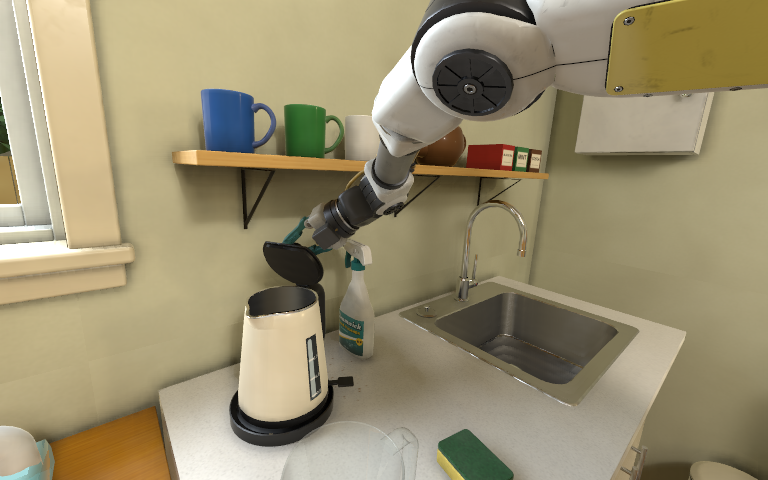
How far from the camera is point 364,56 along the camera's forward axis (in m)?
0.787

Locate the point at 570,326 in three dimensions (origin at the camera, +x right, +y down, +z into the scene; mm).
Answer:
(628, 291, 1076)

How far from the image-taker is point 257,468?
1.536ft

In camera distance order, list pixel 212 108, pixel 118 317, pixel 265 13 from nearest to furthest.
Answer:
pixel 212 108
pixel 118 317
pixel 265 13

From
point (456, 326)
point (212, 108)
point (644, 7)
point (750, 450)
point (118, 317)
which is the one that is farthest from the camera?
point (750, 450)

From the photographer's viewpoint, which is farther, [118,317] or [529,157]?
[529,157]

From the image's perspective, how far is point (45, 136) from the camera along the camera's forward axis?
0.519m

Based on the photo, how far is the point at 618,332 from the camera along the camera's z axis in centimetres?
93.8

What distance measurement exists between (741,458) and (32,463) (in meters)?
1.946

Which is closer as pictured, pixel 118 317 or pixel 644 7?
pixel 644 7

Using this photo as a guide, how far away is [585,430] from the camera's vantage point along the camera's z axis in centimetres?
56.8

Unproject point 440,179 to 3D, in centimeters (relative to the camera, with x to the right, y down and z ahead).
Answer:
(18.8, -20.1, 106.1)

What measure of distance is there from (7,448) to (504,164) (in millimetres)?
1100

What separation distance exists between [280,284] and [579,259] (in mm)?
1356

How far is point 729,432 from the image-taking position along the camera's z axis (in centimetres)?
116.1

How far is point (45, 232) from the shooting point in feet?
1.771

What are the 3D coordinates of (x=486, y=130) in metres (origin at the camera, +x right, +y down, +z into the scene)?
(0.377, -0.403, 1.176)

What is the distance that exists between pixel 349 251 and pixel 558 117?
1.300 metres

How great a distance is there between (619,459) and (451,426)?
0.867 ft

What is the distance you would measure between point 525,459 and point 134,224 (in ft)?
2.485

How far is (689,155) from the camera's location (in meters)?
1.165

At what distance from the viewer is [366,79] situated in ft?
2.635

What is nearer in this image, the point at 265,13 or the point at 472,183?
the point at 265,13
